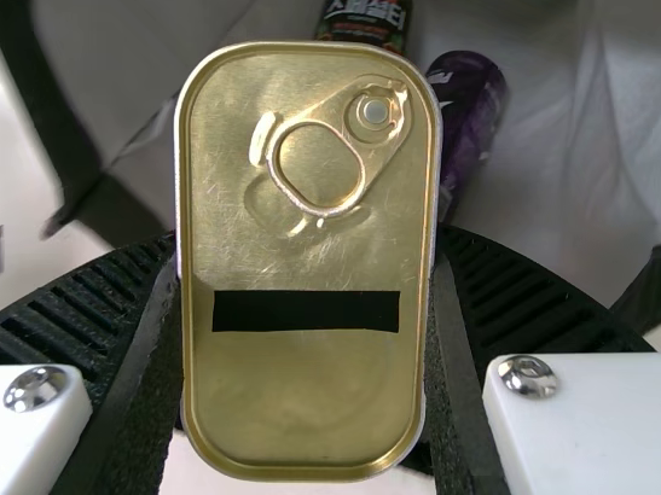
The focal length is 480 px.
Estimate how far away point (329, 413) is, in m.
0.102
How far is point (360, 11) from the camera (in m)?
0.314
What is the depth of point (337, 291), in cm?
10.0
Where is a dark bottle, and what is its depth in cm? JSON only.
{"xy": [367, 13], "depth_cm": 31.3}
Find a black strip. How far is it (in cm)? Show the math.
Position in the image: (308, 312)
Edges: (213, 310), (398, 311)
Apparent span = √((398 − 213)² + (311 − 310)²) = 185 px
Physical span ≈ 3.9 cm
Distance from the camera = focal length × physical span / apparent span = 480 × 3.9 / 185 = 10.1 cm
